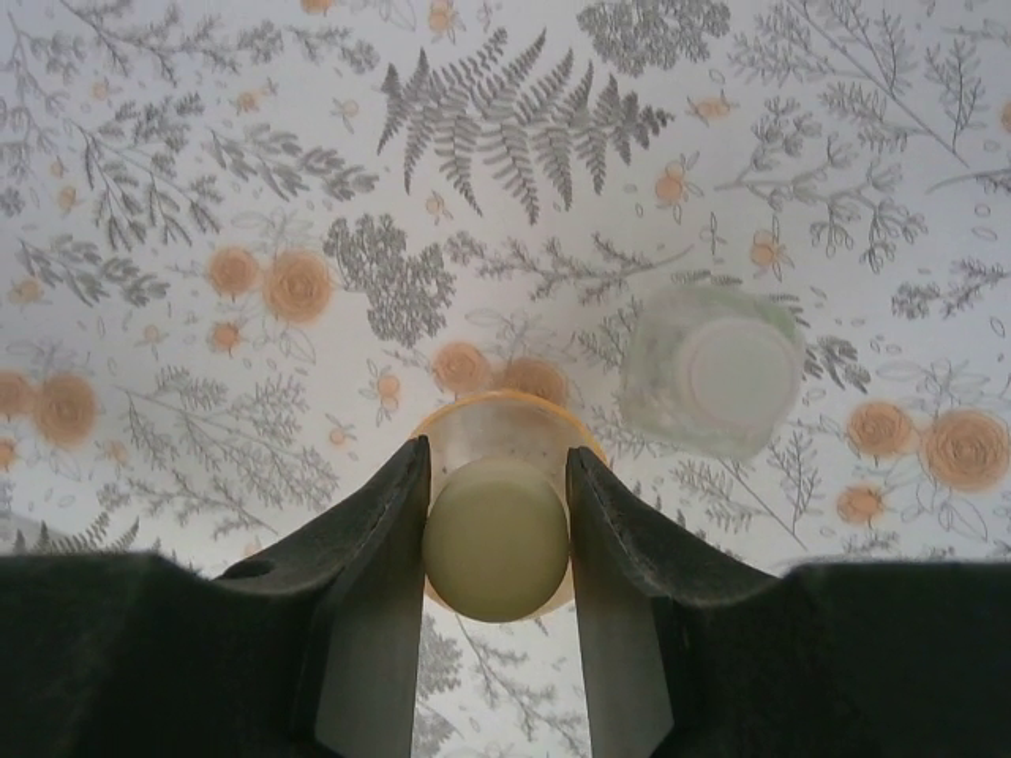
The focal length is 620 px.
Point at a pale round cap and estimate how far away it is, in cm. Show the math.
Pixel: (496, 529)
Endpoints: (495, 458), (495, 621)
Size in the image = 621 - 458 = 163 px
Real size ~ 3.3 cm
Depth = focal length * real size / size in the image = 620 * 3.3 / 163 = 12.6 cm
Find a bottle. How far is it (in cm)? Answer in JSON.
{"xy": [714, 356], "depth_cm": 16.6}
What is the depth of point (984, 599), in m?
0.033
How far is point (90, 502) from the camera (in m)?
0.382
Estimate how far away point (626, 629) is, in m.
0.075
